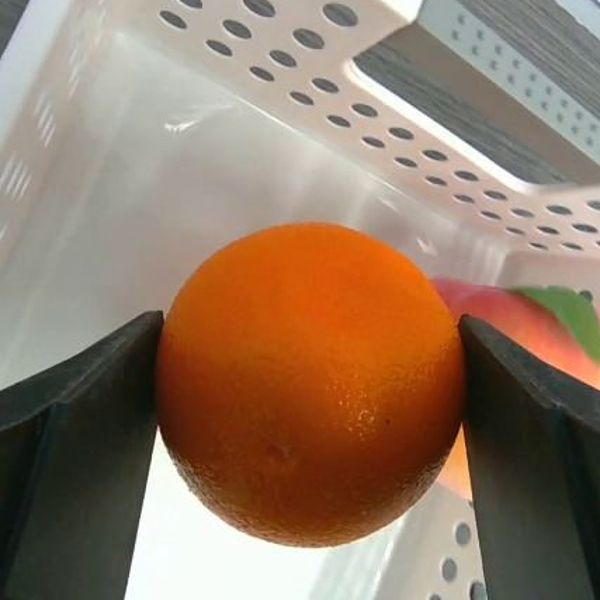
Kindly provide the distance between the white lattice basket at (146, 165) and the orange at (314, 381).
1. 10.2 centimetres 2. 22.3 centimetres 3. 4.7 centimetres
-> 1. 10.2 centimetres
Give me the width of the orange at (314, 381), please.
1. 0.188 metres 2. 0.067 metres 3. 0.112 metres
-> 2. 0.067 metres
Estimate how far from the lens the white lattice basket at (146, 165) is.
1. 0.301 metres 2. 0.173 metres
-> 2. 0.173 metres
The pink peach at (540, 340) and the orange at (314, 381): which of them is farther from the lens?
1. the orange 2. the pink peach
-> 2. the pink peach
